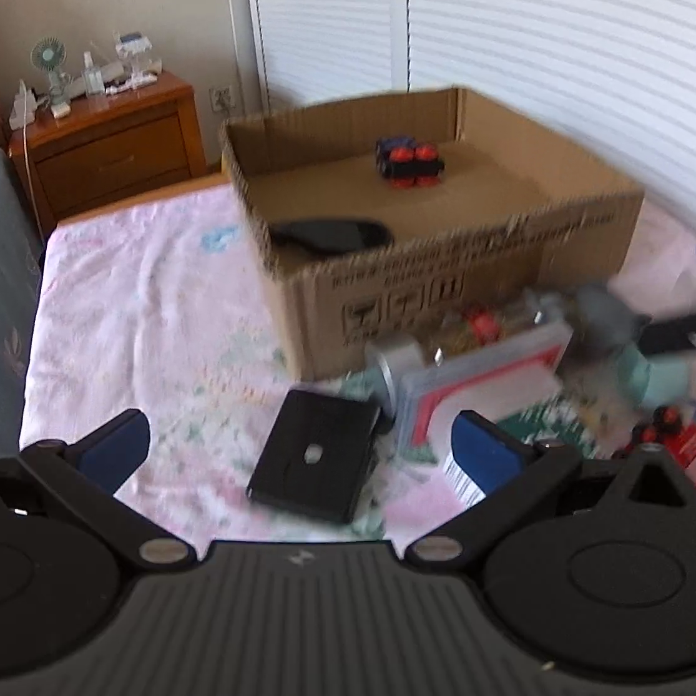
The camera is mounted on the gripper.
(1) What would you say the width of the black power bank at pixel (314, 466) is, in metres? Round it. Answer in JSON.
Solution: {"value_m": 0.05}
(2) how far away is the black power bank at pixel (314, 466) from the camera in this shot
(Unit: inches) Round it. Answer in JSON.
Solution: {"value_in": 8}
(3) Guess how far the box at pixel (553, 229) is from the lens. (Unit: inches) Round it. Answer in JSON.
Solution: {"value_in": 9}
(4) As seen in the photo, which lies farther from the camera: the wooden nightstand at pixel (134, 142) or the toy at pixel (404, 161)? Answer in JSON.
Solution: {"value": "wooden nightstand"}
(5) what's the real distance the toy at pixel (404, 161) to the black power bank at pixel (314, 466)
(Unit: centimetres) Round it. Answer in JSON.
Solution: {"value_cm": 26}
